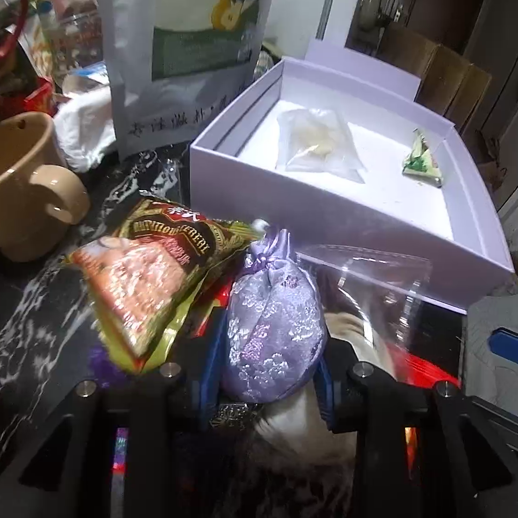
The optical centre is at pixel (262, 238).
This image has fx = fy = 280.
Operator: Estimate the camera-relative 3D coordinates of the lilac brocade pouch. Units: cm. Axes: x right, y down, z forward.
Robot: 0.5, 2.9, 8.8
